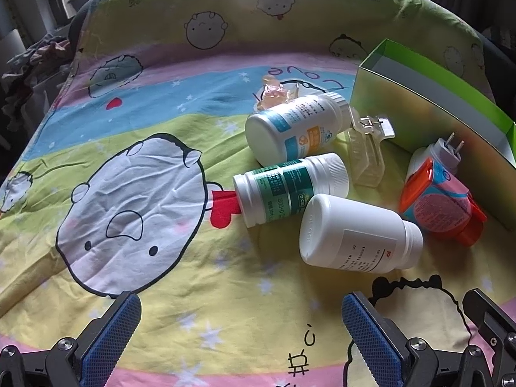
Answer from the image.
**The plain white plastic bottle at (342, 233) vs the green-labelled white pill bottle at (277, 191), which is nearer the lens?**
The plain white plastic bottle.

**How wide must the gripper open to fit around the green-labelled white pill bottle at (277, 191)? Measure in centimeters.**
Roughly 4 cm.

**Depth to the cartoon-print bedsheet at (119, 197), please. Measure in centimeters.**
Approximately 20 cm.

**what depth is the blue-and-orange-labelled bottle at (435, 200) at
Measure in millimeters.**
It's about 141 mm away.

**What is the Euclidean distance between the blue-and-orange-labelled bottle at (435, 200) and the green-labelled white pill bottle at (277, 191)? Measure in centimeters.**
I'd say 13 cm.

